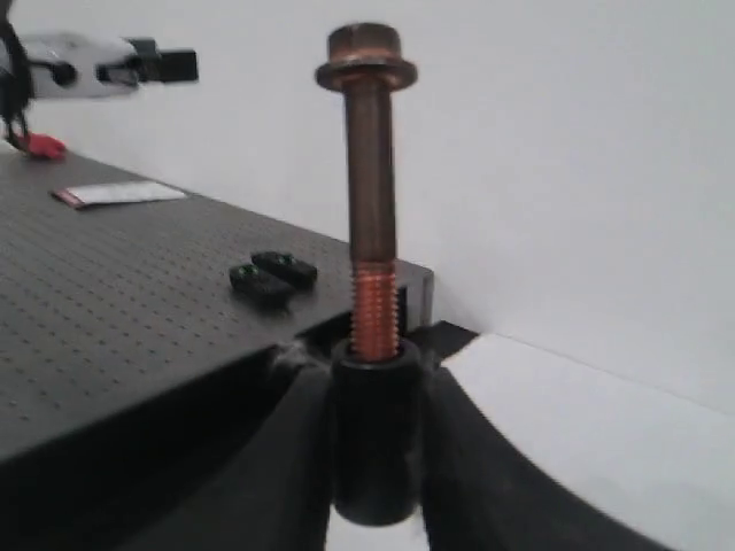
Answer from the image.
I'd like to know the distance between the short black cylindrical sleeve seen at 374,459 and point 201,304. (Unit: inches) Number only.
21.4
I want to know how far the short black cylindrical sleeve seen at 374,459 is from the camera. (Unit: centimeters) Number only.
10.5
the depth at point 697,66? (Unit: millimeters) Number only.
508
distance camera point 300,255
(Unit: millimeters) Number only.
773
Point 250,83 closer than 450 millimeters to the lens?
no
